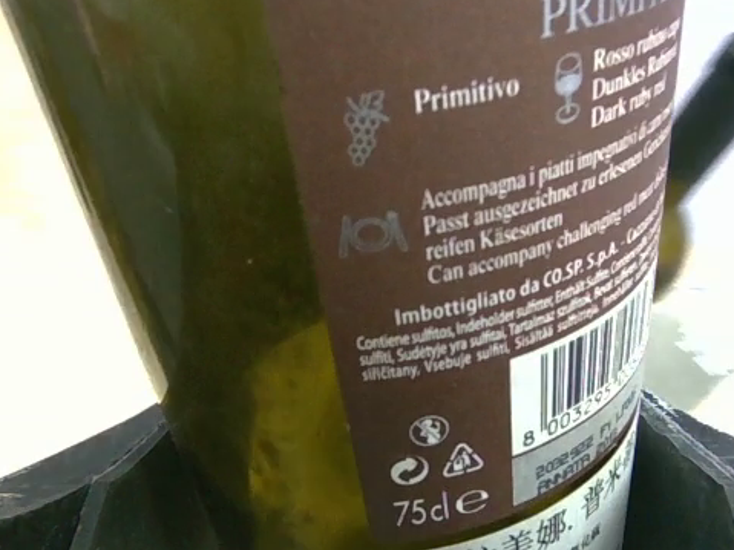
I want to know how far the point at x=319, y=357 is from the camera. Reply in plain English. Answer: The camera is separated from the point at x=319, y=357 by 2.9in.
Which one is farther, camera-wise: the point at x=691, y=489 or the point at x=511, y=213? Reply in plain English. Answer: Looking at the point at x=691, y=489 and the point at x=511, y=213, the one further back is the point at x=691, y=489.
Could you estimate how far the point at x=345, y=435 is from the camera? Reply in plain English. Answer: By my estimate, the point at x=345, y=435 is 3.0in from the camera.
Compute the depth of the point at x=16, y=236 in camera coordinates. Reply in plain English. Answer: In this image, the depth of the point at x=16, y=236 is roughly 18.1in.
Compute the norm of the vector from the point at x=691, y=489 to the point at x=497, y=178. Reply in plain English. Answer: The estimated distance from the point at x=497, y=178 to the point at x=691, y=489 is 2.3in.
I'd like the distance from the camera to the point at x=497, y=178. Reply in plain English. Answer: From the viewpoint of this photo, the point at x=497, y=178 is 2.6in away.
I want to know how far the point at x=16, y=236 is from the point at x=566, y=377. Reply in plain English. Answer: A straight line from the point at x=16, y=236 to the point at x=566, y=377 would be 18.1in long.
